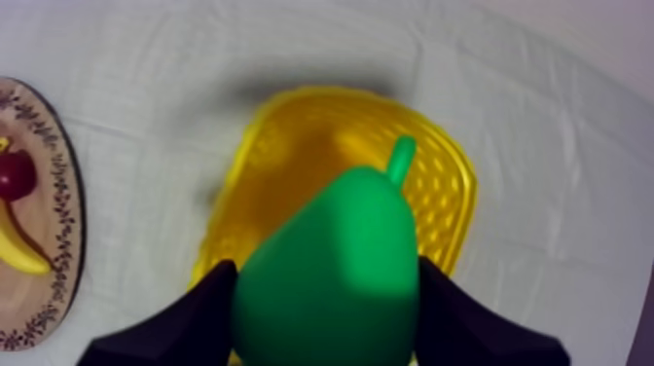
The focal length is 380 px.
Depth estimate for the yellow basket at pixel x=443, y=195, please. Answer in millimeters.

About 308 mm.

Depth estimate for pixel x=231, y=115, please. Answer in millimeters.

About 335 mm.

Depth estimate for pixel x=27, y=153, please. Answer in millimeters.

About 285 mm.

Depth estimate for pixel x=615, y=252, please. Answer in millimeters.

About 443 mm.

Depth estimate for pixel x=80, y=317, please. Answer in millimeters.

About 304 mm.

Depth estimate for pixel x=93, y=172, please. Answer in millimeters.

About 308 mm.

